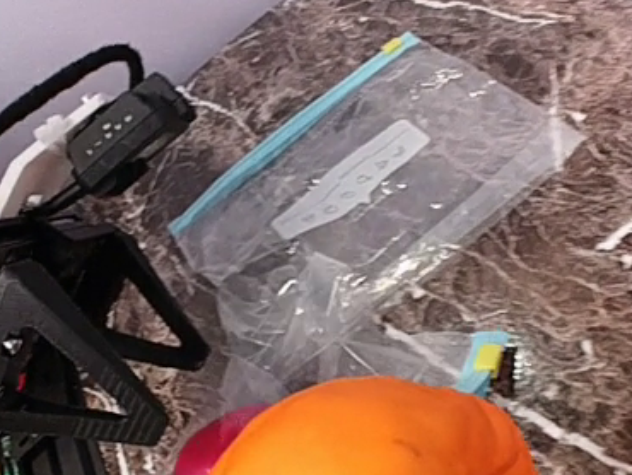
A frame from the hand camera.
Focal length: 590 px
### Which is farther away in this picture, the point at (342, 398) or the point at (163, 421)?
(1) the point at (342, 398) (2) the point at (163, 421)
2

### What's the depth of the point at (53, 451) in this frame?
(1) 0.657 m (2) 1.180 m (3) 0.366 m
3

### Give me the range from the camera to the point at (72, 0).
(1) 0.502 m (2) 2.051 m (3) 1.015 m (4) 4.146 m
1

